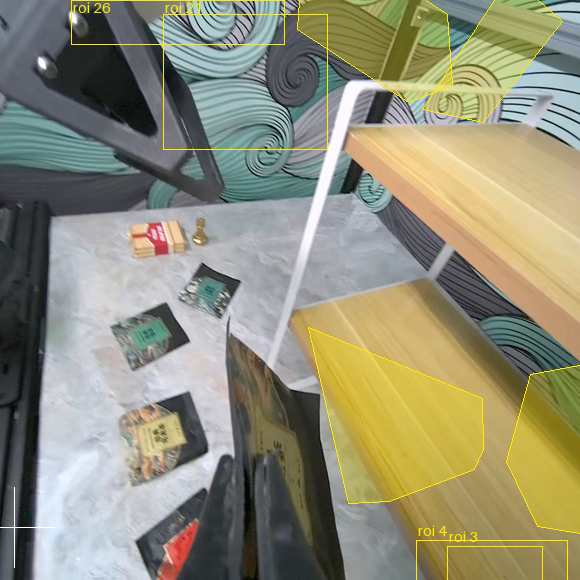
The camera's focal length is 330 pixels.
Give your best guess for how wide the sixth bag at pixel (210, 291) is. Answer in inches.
3.0 in.
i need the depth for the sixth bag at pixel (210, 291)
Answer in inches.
21.3 in.
